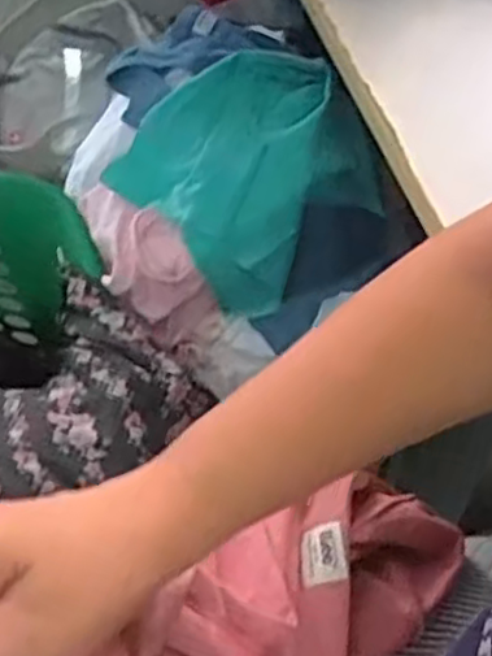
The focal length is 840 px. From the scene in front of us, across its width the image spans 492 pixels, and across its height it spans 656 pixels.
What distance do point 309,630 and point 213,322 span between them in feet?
1.187

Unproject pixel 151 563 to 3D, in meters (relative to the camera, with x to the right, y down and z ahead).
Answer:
(-0.032, 0.081, 0.306)

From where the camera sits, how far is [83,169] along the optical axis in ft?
2.815

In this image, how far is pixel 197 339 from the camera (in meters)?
0.794

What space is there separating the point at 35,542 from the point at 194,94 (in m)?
0.538

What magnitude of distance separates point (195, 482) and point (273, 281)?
39.7 cm

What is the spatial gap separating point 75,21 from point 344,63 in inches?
25.86

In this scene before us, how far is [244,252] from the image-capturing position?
724 millimetres

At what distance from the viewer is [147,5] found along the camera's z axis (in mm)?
1189

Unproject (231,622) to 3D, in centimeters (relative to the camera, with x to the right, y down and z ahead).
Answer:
(-0.6, 13.9, 41.9)

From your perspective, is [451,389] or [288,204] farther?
[288,204]

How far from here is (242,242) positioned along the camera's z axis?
729 millimetres

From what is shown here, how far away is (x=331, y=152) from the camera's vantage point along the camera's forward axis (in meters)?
0.726

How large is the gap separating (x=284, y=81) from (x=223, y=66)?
0.186ft

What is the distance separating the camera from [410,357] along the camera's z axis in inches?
13.93

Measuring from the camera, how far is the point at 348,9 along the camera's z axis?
1.813ft

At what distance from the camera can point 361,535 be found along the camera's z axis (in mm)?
492

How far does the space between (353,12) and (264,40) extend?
295 millimetres

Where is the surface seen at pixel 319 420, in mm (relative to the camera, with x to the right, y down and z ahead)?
(31, 37, 350)
